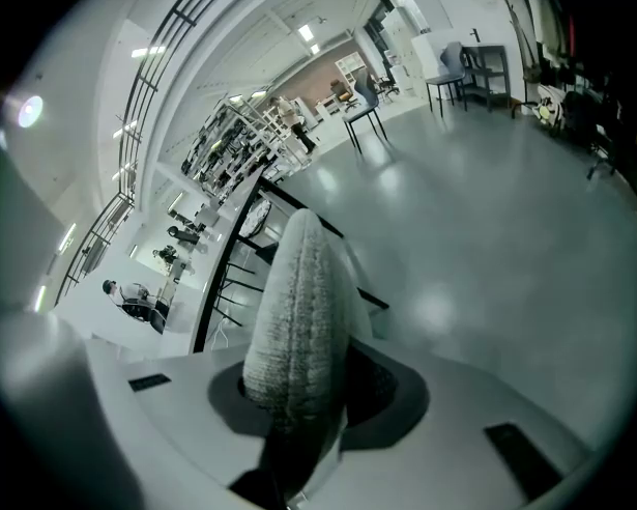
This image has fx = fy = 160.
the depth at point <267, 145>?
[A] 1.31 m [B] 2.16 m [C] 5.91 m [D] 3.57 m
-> [B]
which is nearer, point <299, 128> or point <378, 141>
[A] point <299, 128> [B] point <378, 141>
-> [B]
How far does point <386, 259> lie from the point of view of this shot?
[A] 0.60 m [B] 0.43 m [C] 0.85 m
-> [C]
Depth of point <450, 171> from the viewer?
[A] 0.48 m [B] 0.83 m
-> [B]
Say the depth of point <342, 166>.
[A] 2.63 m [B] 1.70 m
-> [B]
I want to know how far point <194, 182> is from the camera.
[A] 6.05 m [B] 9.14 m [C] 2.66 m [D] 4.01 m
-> [C]
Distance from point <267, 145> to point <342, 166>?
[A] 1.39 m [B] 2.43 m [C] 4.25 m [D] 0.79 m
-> [A]
